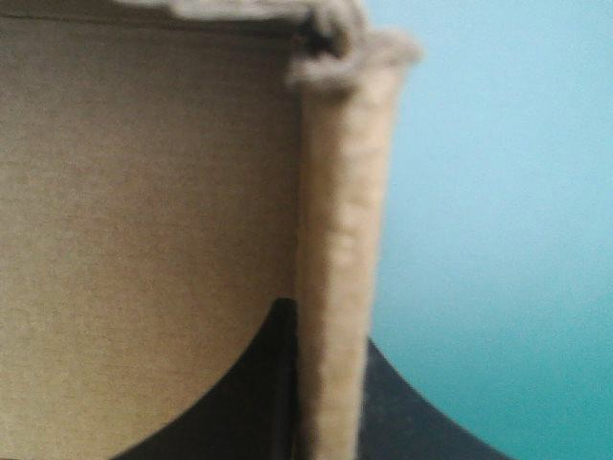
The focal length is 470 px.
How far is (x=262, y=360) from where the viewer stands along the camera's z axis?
0.09 m

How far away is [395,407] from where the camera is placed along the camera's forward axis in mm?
73

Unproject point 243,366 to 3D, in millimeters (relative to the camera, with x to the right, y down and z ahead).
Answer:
(-11, 29, 86)

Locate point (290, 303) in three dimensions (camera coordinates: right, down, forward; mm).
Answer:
(-4, 23, 114)

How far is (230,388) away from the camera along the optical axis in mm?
78

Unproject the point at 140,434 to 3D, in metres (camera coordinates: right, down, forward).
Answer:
(-0.057, 0.078, 0.165)

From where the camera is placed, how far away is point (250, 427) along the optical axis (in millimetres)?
66

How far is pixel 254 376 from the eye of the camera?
0.08m

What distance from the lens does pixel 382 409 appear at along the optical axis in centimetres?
7.3

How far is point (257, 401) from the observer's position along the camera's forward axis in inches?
2.92

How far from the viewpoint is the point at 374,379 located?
3.25 inches

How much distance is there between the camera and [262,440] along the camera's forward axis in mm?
63
